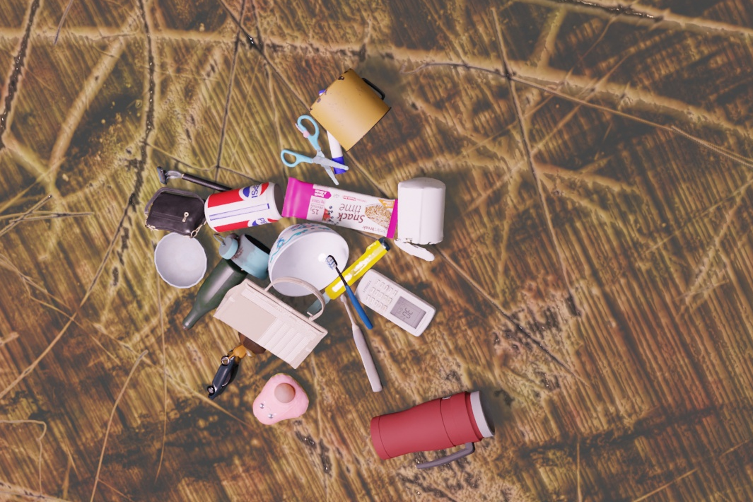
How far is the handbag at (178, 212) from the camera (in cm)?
117.8
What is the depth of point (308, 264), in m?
1.083
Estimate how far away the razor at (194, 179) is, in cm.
119.3
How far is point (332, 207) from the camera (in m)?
1.099
